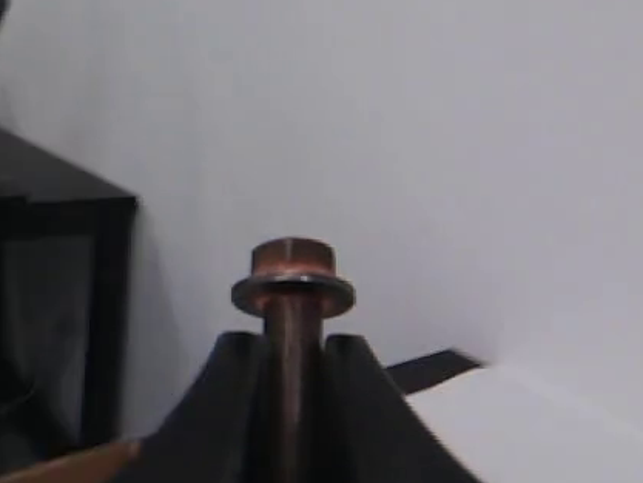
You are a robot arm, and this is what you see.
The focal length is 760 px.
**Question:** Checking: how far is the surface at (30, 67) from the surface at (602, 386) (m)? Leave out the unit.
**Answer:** 1.47

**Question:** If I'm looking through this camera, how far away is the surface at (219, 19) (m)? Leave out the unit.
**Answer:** 1.19

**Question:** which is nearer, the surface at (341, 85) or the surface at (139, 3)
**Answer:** surface at (341, 85)

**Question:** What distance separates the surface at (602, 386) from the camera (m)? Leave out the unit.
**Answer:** 0.82

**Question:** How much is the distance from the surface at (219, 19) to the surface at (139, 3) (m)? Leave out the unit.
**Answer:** 0.25

